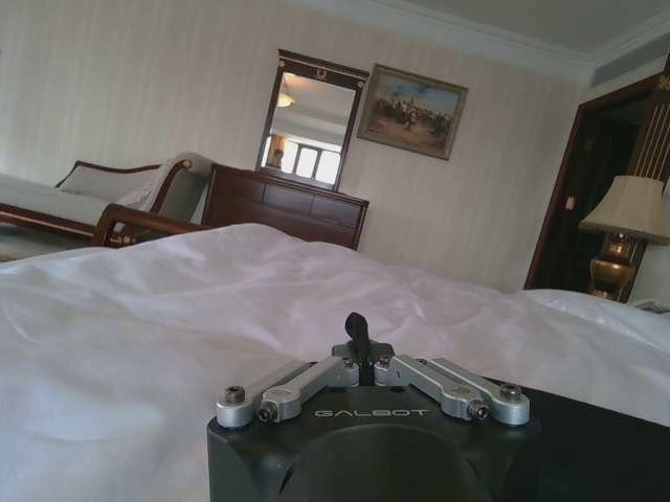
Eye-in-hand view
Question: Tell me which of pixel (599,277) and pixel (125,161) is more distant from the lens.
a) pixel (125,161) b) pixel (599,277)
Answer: a

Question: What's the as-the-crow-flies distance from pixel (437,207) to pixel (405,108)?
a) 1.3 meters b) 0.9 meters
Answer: b

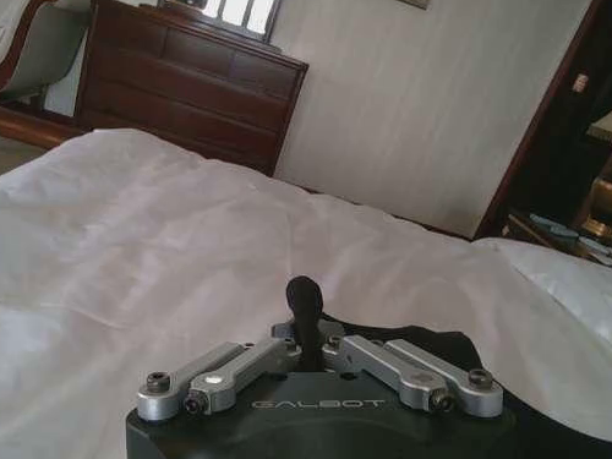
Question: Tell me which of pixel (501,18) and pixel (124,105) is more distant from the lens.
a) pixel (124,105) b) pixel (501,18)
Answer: b

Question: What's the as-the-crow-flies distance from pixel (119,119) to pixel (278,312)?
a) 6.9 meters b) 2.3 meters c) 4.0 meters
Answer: b

